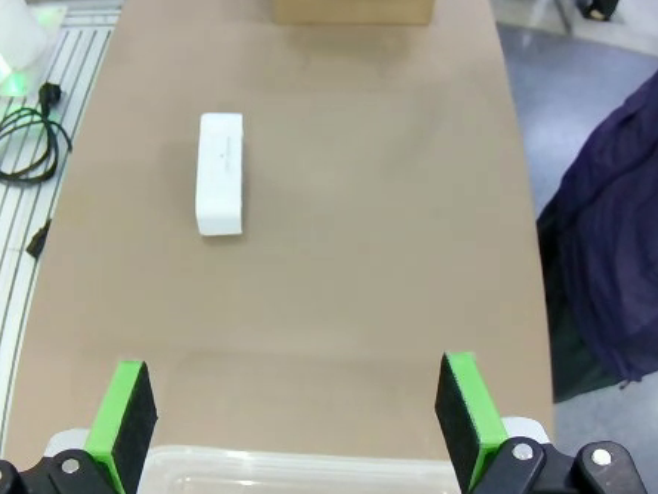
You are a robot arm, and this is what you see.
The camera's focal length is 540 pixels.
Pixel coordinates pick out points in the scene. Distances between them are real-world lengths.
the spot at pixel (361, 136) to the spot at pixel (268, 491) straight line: 44 cm
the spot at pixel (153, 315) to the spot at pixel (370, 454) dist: 27 cm
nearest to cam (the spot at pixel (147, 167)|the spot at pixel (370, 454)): the spot at pixel (370, 454)
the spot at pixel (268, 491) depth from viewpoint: 50 cm
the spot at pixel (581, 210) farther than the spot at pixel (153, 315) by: 12 cm
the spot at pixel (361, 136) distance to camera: 68 cm
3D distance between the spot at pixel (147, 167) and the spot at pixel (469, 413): 60 cm
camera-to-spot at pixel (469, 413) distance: 12 cm
